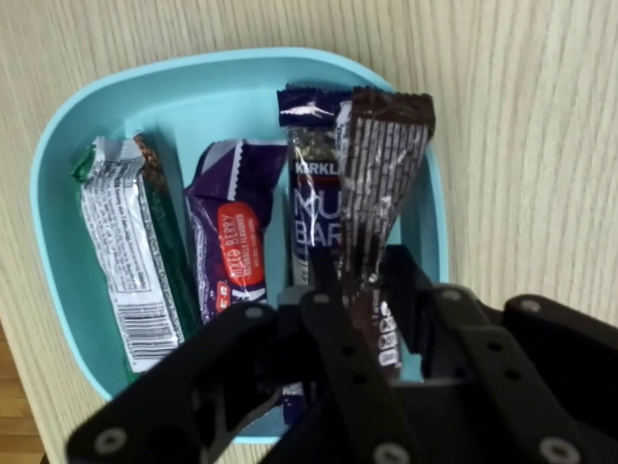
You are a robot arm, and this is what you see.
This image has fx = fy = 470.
> What depth does the camera see the navy packet at (313, 193) at? In mm, please.
Maybe 197 millimeters.
> How far away does the barcoded white-and-green wrapper at (131, 258) sit from the point where this was shot? In mm, please.
208 millimeters or so.
> camera to the smooth turquoise tray at (221, 104) distance pls
In mm, please.
That's 215 millimeters.
> What's the distance to the spot at pixel (312, 191) from the camera position? In mm, please.
The depth is 197 millimeters.
> Is the camera more than 200 millimeters away from the spot at pixel (153, 406)? (yes/no)
No.
> What distance is the spot at pixel (26, 62) from the camera at? In mm, please.
I'd say 224 millimeters.
